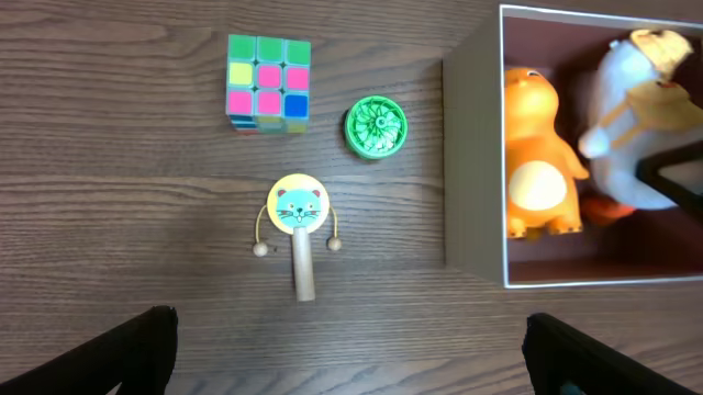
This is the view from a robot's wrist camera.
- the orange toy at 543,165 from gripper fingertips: 0.233 m
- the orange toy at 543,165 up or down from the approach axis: down
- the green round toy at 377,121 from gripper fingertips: 0.222 m
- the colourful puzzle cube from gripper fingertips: 0.188 m
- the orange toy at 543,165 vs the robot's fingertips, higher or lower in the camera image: higher
